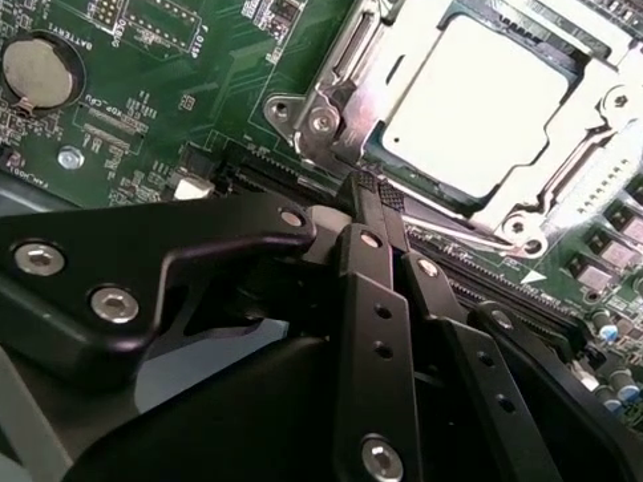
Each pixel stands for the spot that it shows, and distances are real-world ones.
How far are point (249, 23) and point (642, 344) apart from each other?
0.178 meters

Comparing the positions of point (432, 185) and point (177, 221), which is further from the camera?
point (432, 185)

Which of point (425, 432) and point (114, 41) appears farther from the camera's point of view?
point (114, 41)

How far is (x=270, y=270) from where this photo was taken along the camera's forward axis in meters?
0.109

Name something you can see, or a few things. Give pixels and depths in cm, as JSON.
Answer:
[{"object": "coin battery", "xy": [41, 72], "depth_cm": 14.9}, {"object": "cpu cover", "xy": [343, 96], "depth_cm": 14.8}]

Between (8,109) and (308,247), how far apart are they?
0.372 ft

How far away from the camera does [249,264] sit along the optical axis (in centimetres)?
10.6

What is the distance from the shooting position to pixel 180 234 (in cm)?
9.1

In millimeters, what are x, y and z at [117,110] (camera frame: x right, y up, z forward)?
(-62, 40, 160)

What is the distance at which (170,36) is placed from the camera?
14.8 centimetres

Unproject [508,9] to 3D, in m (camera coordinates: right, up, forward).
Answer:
(0.049, 0.061, 0.136)

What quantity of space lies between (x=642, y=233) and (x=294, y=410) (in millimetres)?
138

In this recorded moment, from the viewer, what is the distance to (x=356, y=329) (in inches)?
3.40

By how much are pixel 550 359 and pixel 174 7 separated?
0.131 meters

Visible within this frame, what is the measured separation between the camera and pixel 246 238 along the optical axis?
0.328 ft

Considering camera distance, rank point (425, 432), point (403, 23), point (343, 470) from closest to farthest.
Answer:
point (343, 470)
point (425, 432)
point (403, 23)

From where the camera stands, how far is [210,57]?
15.0 centimetres

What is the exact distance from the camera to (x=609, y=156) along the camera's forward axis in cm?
15.7
